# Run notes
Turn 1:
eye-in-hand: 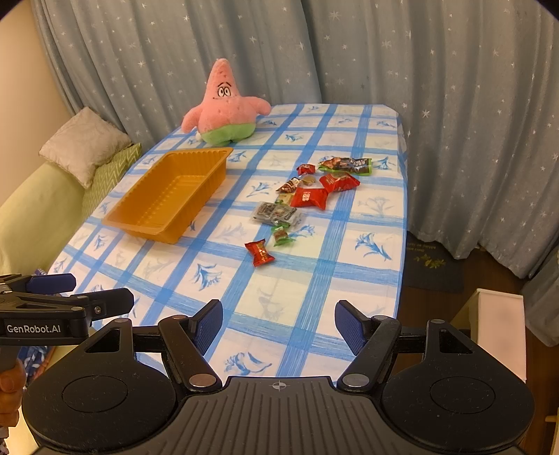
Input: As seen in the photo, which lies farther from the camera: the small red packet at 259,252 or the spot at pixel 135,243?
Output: the spot at pixel 135,243
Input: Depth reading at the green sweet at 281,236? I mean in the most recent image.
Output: 0.407 m
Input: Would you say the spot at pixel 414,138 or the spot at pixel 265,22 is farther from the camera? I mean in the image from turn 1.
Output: the spot at pixel 414,138
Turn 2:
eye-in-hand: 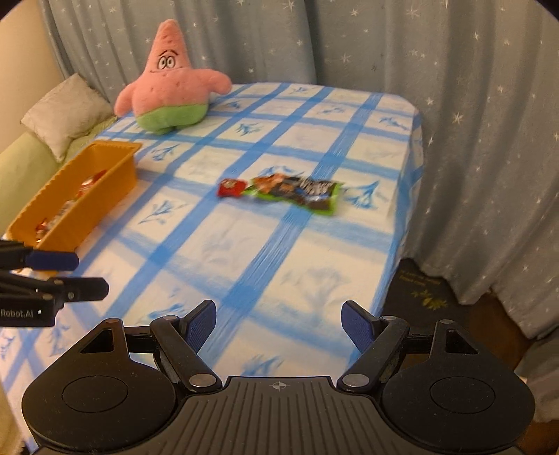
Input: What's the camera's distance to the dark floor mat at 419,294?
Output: 0.939 m
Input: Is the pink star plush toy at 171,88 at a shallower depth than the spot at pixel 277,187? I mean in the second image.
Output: no
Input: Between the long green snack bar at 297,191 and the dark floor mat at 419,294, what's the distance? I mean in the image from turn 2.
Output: 0.899 m
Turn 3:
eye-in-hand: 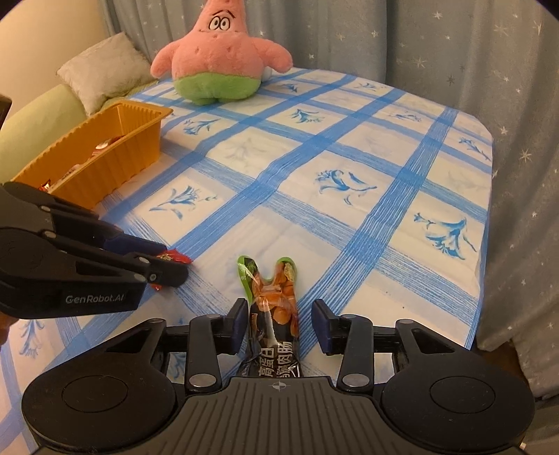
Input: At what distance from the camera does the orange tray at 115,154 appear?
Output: 0.245 m
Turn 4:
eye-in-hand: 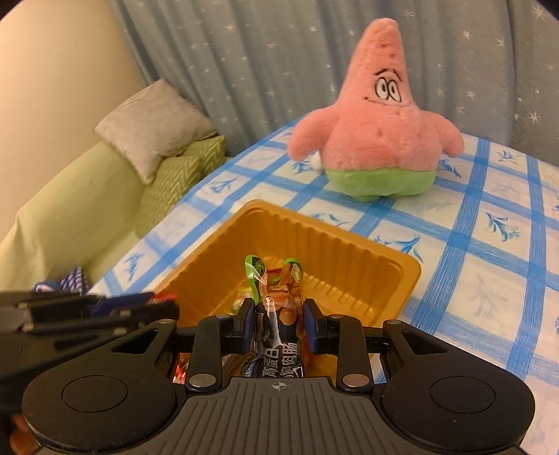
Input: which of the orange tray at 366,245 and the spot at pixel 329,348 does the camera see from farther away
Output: the orange tray at 366,245
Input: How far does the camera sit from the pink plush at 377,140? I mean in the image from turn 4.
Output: 0.258 m
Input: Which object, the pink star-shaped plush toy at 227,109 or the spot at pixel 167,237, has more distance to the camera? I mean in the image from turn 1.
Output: the pink star-shaped plush toy at 227,109
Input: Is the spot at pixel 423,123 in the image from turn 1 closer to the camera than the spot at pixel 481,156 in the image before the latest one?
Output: no
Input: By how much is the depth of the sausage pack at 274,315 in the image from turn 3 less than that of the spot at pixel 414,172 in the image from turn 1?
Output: 0.827 m
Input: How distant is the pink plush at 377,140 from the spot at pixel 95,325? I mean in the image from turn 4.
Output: 0.296 m
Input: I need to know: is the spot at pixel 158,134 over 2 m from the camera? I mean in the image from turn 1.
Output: no
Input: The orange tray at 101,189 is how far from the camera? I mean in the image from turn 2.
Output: 0.309 m
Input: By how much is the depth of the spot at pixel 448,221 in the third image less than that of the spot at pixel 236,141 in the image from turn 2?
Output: 0.202 m
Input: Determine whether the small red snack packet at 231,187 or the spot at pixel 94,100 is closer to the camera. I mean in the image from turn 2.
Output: the small red snack packet at 231,187
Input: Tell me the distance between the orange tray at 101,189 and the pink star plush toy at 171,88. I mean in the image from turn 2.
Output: 0.231 m
